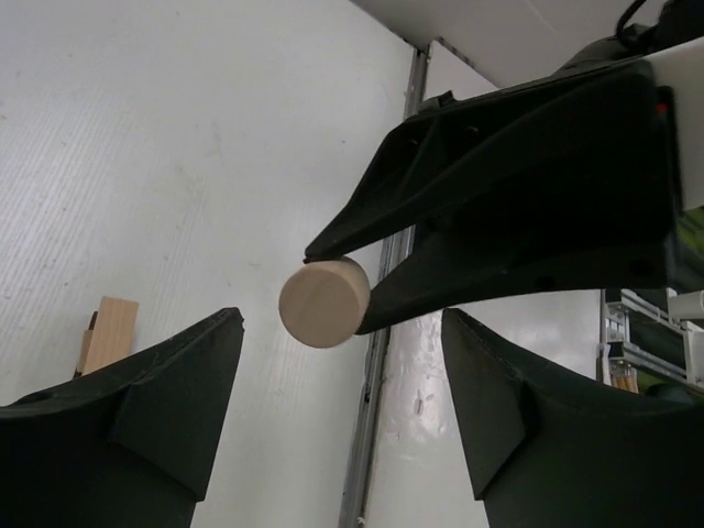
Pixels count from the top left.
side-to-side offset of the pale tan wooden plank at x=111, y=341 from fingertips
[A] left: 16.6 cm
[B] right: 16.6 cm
[A] left: 16.6 cm
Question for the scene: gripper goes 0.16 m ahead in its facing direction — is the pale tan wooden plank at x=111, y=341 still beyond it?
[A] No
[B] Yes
[A] No
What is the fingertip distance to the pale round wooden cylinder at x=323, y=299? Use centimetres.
0.8 cm
